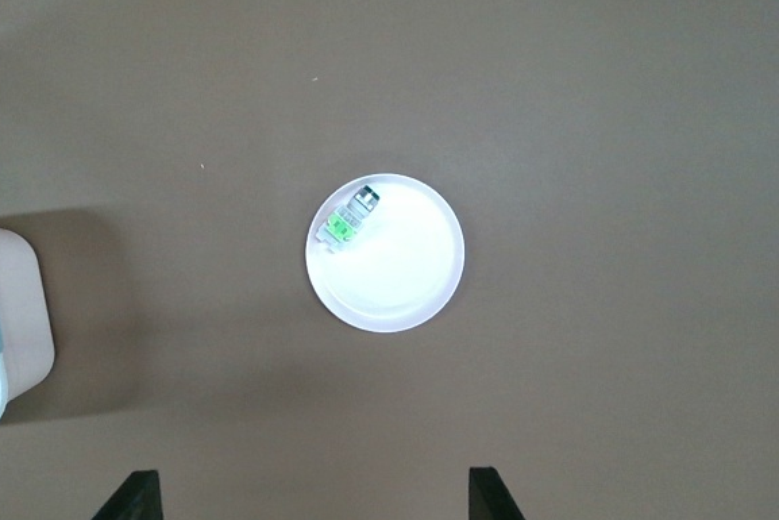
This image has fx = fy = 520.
The width of the pink plate is 0.186 m.
